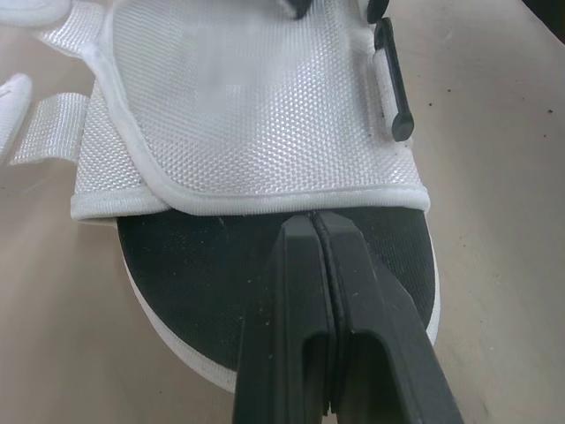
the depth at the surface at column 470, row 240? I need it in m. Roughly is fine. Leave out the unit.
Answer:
0.12
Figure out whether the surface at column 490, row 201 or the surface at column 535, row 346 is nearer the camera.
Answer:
surface at column 535, row 346
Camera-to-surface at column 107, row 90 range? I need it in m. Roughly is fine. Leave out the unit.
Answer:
0.12
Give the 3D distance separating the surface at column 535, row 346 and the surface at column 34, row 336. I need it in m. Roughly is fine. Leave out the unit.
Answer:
0.16
